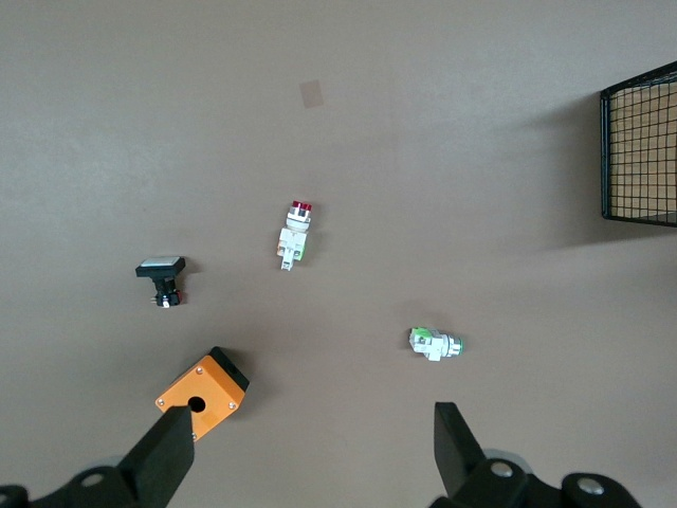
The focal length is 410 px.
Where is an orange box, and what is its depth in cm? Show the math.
Pixel: (213, 386)
Opposite edges: (185, 373), (224, 418)
Size in the image = √((224 - 185)² + (418 - 373)²) = 60 px
Actual size ≈ 7.1 cm
Distance from the camera = focal length × actual size / size in the image = 410 × 7.1 / 60 = 48.5 cm
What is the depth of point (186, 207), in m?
0.516
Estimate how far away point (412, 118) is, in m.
0.496
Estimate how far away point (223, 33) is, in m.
0.479
